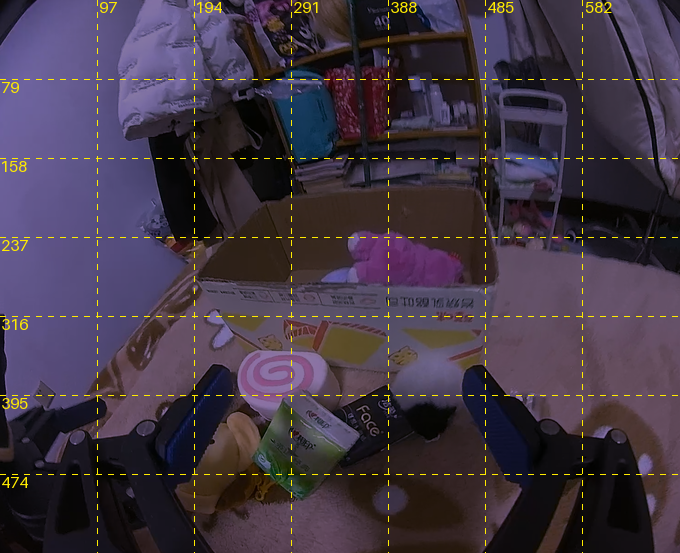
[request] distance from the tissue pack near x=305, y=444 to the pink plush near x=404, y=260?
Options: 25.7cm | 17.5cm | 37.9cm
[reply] 17.5cm
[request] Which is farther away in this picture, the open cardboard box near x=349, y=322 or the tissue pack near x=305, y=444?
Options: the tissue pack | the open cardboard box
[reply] the open cardboard box
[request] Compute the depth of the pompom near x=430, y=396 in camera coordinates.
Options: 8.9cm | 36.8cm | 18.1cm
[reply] 18.1cm
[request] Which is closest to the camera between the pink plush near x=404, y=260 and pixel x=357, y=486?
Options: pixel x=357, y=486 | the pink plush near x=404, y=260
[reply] pixel x=357, y=486
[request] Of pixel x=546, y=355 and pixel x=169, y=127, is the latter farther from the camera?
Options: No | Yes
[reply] Yes
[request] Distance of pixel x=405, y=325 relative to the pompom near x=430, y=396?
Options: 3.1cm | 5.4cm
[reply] 5.4cm
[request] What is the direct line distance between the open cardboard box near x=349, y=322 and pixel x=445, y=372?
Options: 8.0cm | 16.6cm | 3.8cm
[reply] 8.0cm
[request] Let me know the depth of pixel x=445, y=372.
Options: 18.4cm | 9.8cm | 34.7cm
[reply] 18.4cm
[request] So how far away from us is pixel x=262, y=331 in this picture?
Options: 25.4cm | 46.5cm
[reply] 25.4cm
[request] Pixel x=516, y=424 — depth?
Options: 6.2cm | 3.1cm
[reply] 6.2cm
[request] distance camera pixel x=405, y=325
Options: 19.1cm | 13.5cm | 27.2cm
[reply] 19.1cm
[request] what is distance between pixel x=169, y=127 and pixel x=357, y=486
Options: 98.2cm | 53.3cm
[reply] 98.2cm
